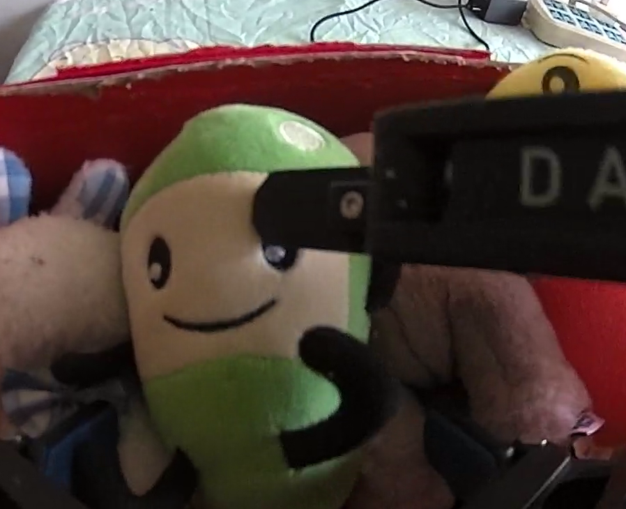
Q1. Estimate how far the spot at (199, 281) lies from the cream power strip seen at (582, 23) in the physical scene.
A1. about 24.8 inches

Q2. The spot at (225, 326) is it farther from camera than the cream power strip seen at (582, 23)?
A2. nope

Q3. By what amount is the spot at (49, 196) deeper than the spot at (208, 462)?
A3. about 2.9 inches

